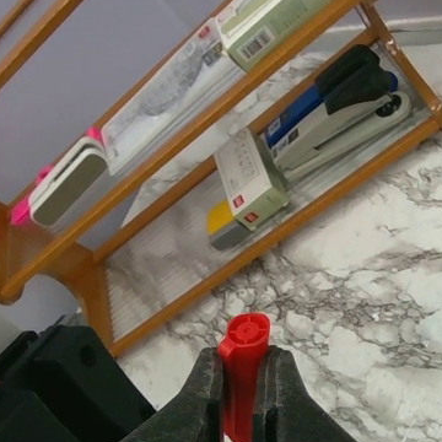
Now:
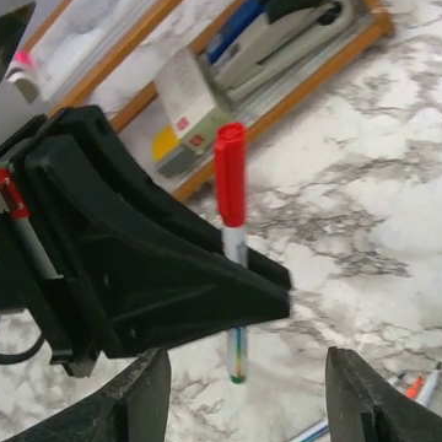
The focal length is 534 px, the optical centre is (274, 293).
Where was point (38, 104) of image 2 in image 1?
[105, 178]
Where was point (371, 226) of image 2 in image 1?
[419, 318]
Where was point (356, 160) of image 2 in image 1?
[407, 249]
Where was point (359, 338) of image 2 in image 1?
[402, 432]
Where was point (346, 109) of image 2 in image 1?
[400, 198]
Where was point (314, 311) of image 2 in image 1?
[358, 399]
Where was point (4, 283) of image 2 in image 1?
moved
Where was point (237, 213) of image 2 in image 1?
moved
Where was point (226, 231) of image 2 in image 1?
moved
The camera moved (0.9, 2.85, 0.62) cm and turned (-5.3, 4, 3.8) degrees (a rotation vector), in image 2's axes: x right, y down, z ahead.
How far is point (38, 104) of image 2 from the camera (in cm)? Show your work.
Match in image 1: (105, 178)
Lens distortion: small
Without the rotation = (105, 178) rotated by (5.3, -4, -3.8) degrees = (49, 135)
Shift in y = 135 − 104 = 31 px
Pixels from centre = 135 − 293 = -158 px
Depth = (focal length × move down − pixels from centre × move ahead) / shift = (534 × 2.85 − (-158) × 0.62) / 31 = (1521.9 − (-97.96)) / 31 = 1619.86 / 31 = 52.3 cm
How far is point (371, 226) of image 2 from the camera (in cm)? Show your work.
Match in image 1: (419, 318)
Lens distortion: small
Without the rotation = (419, 318) rotated by (5.3, -4, -3.8) degrees = (379, 260)
Shift in y = 260 − 226 = 34 px
Pixels from centre = 260 − 293 = -33 px
Depth = (focal length × move down − pixels from centre × move ahead) / shift = (534 × 2.85 − (-33) × 0.62) / 34 = (1521.9 − (-20.46)) / 34 = 1542.36 / 34 = 45.4 cm
